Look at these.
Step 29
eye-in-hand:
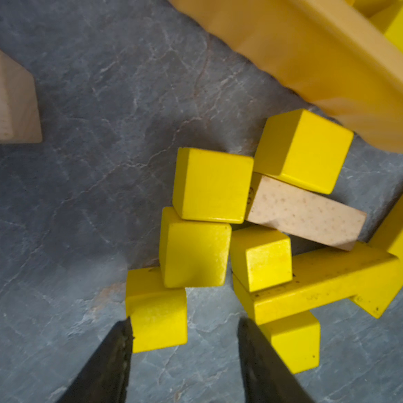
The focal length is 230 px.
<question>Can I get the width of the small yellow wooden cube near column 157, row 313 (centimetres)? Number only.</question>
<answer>2.9</answer>
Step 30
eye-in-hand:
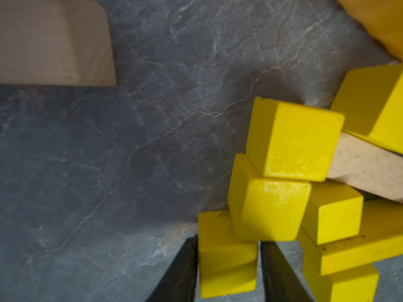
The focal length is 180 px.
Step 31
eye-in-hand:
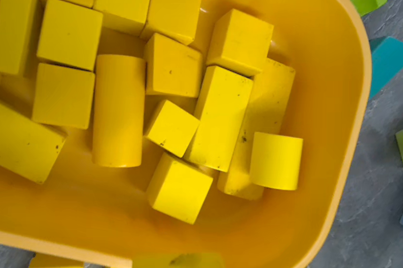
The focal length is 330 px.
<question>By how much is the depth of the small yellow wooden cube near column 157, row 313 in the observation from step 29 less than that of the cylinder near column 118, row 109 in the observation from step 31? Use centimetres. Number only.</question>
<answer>7.6</answer>
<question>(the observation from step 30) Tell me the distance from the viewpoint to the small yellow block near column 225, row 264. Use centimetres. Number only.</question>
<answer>8.4</answer>
